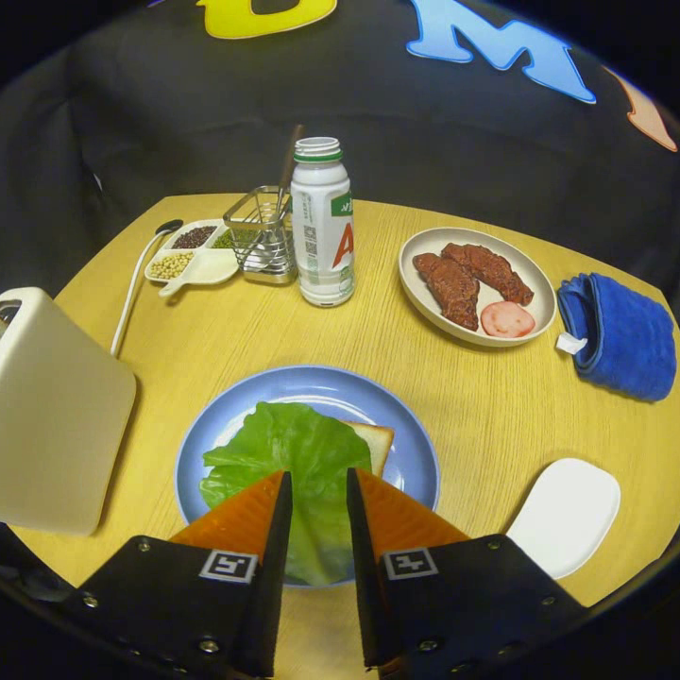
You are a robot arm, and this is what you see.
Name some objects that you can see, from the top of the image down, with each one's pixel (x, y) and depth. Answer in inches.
1. white bottle: [321, 197]; 8.9 in
2. metal wire basket: [259, 224]; 11.8 in
3. white divided dish: [208, 264]; 15.5 in
4. brown meat patty: [489, 267]; 13.8 in
5. brown meat patty: [456, 290]; 12.7 in
6. white bowl: [543, 307]; 12.0 in
7. tomato slice: [506, 319]; 12.1 in
8. bread slice: [379, 440]; 9.0 in
9. blue plate: [412, 466]; 8.7 in

